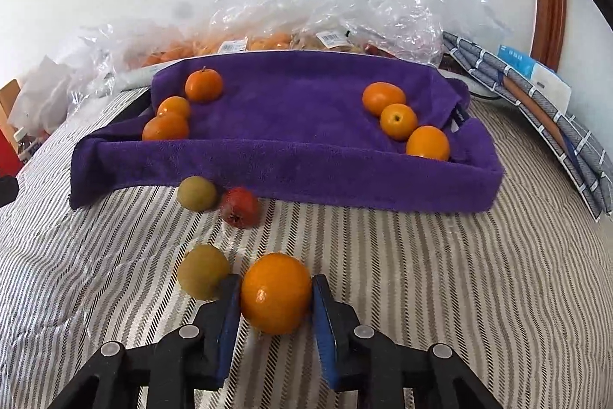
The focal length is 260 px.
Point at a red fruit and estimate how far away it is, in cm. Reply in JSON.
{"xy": [240, 206], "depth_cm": 14.7}
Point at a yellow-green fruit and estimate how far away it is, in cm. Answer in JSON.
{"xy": [202, 271], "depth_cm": 12.1}
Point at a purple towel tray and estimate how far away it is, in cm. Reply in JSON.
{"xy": [283, 176], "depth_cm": 15.7}
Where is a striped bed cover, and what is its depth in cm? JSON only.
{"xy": [442, 308], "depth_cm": 11.2}
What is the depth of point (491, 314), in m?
0.102
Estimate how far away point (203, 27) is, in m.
0.383
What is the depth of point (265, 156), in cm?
15.2
